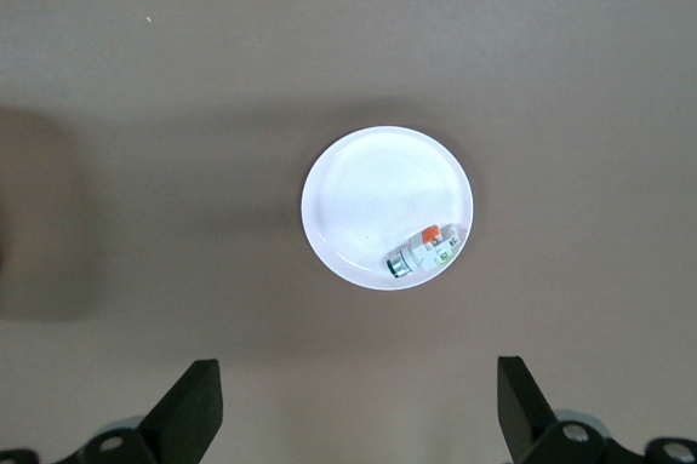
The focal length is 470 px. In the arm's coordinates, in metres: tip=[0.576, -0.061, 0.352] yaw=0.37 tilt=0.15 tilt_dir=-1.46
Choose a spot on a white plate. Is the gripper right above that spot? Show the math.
White plate: pixel (386, 182)
Where the gripper would land: (389, 166)
Error right in the image ~ -0.005 m
Error up in the image ~ -0.018 m
Image right, in the arm's axes = (cos(yaw), sin(yaw)) = (cos(0.37), sin(0.37)) = (0.932, 0.362)
Image up, in the arm's axes = (-sin(yaw), cos(yaw)) = (-0.362, 0.932)
Move = error right * image right + error up * image up = -0.005 * (0.932, 0.362) + (-0.018) * (-0.362, 0.932) = (0.002, -0.019) m
Target = tip + move = (0.576, -0.061) + (0.002, -0.019) = (0.578, -0.080) m
Length of the move = sqrt(0.002**2 + (-0.019)**2) = 0.019 m
Lined up (within 0.02 m)? 0.019 < 0.02, so yes
